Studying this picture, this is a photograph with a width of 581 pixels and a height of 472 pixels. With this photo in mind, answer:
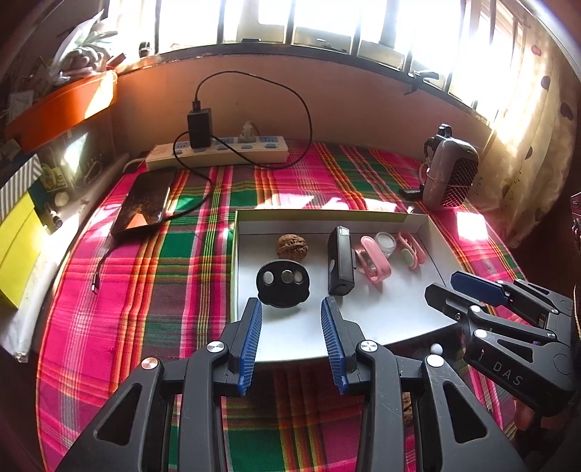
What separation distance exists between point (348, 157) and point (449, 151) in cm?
21.6

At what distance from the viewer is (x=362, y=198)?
320mm

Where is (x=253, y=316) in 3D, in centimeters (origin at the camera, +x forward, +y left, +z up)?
(10.3, 1.8, -3.3)

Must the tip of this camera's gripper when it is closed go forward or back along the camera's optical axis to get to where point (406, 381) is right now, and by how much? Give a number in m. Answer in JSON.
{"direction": "back", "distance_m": 0.068}

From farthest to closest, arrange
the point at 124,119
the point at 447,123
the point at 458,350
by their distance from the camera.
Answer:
the point at 447,123
the point at 124,119
the point at 458,350

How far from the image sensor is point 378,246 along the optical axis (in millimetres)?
230

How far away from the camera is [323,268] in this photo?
222 mm

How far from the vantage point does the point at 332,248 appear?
218 mm

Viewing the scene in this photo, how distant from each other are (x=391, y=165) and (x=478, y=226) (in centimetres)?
23.3

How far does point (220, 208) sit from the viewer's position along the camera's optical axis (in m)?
0.270

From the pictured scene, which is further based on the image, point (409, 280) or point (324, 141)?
point (324, 141)

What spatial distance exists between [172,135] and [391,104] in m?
0.503

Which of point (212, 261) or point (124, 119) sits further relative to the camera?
point (124, 119)

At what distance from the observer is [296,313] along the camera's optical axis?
18.6 cm

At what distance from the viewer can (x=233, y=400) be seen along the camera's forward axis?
13.2 centimetres

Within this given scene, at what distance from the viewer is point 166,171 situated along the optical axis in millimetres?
310

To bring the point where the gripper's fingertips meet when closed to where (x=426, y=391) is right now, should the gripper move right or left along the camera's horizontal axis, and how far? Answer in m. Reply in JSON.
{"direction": "right", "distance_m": 0.046}

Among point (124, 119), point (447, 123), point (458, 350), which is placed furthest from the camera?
point (447, 123)

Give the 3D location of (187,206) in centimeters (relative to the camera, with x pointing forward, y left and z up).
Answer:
(26.9, 13.5, 5.4)

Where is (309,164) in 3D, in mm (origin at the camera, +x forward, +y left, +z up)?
(381, -35, 147)

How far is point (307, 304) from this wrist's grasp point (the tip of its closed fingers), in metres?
0.067

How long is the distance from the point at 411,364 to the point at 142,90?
0.570 meters

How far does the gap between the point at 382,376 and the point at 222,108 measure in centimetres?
49.4

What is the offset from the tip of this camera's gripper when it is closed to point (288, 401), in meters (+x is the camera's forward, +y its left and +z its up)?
(0.006, 0.002, -0.079)

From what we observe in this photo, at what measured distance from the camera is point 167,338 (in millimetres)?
156

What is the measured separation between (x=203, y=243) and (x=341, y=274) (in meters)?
0.145

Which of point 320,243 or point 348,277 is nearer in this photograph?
point 348,277
